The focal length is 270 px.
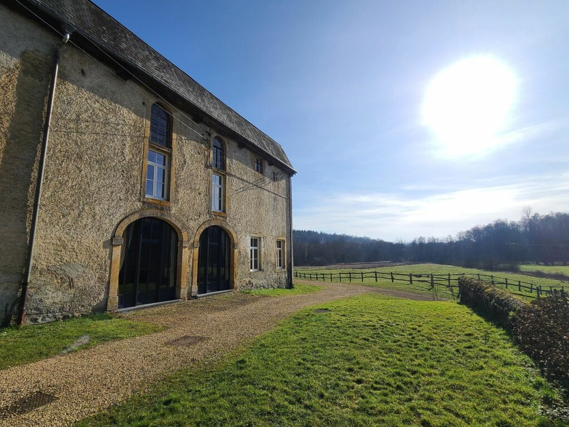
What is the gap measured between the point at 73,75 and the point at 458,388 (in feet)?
38.1

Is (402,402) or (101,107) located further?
(101,107)

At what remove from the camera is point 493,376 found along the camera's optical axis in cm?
441

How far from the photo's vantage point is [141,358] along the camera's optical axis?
486 centimetres

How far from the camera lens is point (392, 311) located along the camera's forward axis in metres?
8.60

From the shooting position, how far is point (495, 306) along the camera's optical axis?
807 cm

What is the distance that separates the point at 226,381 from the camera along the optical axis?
13.1 feet

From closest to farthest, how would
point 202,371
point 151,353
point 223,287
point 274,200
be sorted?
1. point 202,371
2. point 151,353
3. point 223,287
4. point 274,200

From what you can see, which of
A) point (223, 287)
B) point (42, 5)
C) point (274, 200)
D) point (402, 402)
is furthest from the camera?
point (274, 200)

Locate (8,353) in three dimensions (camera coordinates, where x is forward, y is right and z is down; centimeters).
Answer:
(490, -498, 252)

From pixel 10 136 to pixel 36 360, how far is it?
17.3ft

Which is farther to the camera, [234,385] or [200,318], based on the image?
[200,318]

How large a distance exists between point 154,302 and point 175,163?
518 centimetres

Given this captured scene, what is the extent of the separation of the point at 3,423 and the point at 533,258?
80885 millimetres

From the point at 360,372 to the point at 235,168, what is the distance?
11.2 m

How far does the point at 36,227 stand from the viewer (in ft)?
22.1

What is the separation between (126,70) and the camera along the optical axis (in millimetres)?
9038

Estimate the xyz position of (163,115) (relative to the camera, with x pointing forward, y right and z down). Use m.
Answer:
(10.53, -4.74, -3.83)

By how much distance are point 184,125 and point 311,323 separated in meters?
9.01

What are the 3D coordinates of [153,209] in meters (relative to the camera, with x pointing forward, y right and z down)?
(9.40, -4.56, -0.15)

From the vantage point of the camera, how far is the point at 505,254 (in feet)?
211

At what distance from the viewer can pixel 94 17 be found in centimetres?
888

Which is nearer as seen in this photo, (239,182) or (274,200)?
(239,182)
